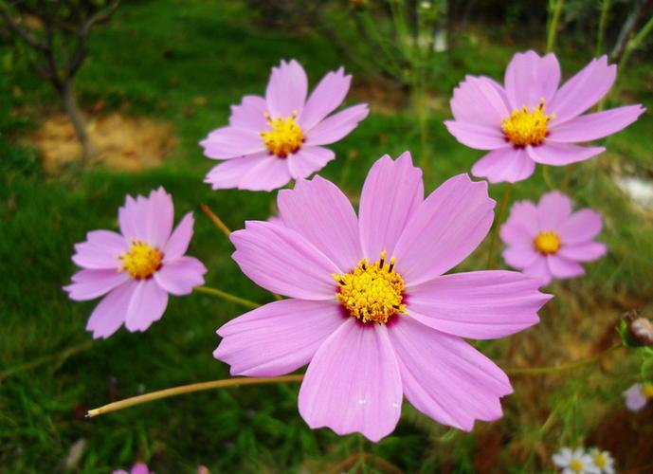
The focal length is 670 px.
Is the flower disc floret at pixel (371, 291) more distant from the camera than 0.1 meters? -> Yes
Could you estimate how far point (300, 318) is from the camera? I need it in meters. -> Point (300, 318) appears at a camera distance of 0.161 meters.
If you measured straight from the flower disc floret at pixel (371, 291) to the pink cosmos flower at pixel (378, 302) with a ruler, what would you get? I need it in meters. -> The distance of the flower disc floret at pixel (371, 291) from the pink cosmos flower at pixel (378, 302) is about 0.003 meters.
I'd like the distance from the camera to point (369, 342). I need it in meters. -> The z-distance from the camera to point (369, 342) is 0.162 meters.
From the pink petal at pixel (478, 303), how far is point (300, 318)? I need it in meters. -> A string stretched from the pink petal at pixel (478, 303) to point (300, 318) would measure 0.042 meters.
